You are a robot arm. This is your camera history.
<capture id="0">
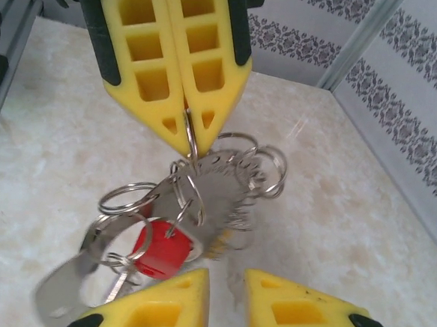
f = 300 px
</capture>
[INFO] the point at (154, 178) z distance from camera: 15.7 inches
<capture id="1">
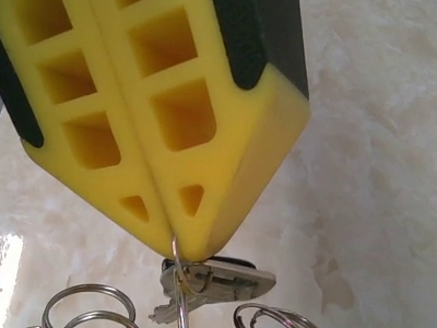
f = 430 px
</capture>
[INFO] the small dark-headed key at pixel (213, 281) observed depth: 3.9 inches
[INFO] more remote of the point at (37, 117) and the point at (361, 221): the point at (361, 221)
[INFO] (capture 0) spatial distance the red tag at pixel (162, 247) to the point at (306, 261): 12.7 inches
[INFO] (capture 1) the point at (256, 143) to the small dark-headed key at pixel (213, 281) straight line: 1.6 inches
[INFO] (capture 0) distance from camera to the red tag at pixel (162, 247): 5.1 inches
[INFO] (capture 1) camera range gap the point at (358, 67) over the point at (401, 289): 5.9 inches
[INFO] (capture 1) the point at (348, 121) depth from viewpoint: 16.8 inches
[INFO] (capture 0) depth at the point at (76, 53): 20.3 inches
